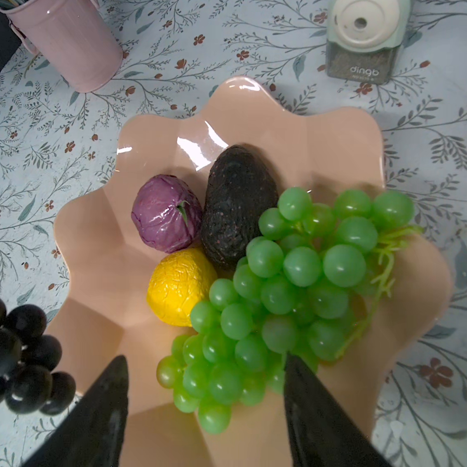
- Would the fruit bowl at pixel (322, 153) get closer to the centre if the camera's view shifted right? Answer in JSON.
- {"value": "yes"}
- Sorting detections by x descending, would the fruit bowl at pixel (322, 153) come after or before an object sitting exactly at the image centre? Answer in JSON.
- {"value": "before"}
